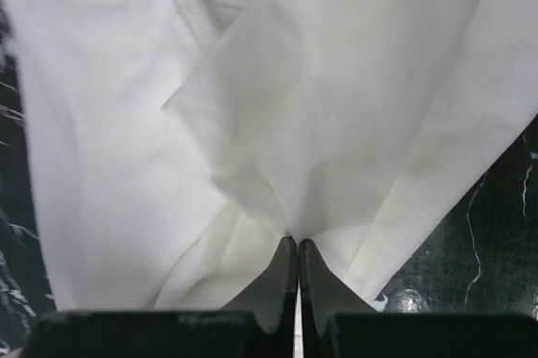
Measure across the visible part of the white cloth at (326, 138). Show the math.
Real span ~ 24.4 cm
Edges: (28, 138), (513, 138)
Span in the image = 513 - 28 = 485 px
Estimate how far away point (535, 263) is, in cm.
17.8
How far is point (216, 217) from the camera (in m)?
0.186
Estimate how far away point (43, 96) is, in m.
0.181
